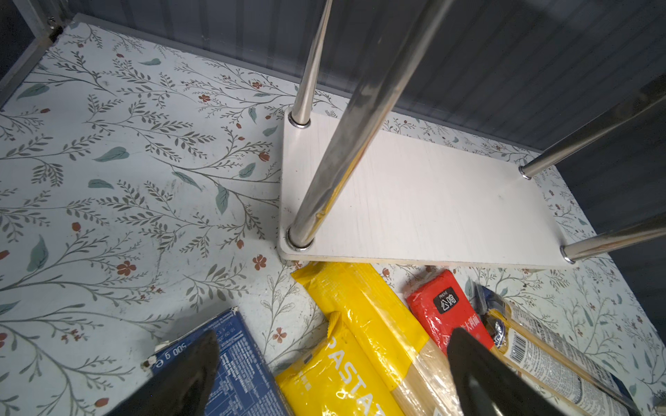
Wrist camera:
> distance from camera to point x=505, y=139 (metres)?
0.696 m
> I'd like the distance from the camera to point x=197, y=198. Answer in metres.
0.289 m
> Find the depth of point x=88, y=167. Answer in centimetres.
26.2 cm
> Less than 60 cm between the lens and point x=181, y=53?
yes
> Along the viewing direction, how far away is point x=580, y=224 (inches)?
23.3 in
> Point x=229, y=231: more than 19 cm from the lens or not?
yes
